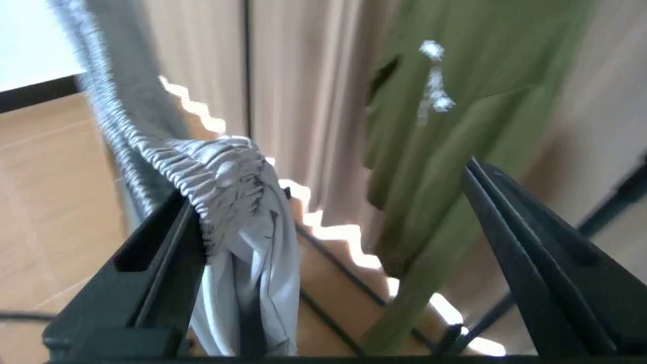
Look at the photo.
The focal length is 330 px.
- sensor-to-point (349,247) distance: 1.108 m
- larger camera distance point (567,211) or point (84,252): point (84,252)
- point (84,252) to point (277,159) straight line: 0.703 m
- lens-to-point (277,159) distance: 1.132 m
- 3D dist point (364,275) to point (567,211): 0.595 m
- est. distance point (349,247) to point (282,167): 0.355 m
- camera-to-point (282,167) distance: 1.114 m
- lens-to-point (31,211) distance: 1.140 m
